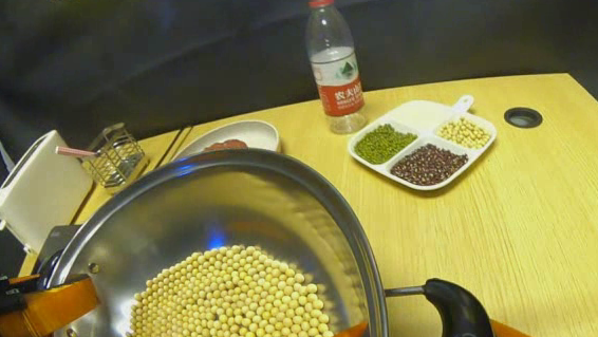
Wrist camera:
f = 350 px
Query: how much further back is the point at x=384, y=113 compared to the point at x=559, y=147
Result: 189 mm
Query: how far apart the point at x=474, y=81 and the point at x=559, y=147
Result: 237 mm
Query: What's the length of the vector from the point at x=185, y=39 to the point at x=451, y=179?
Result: 551 mm
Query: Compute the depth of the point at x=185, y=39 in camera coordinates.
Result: 585 mm
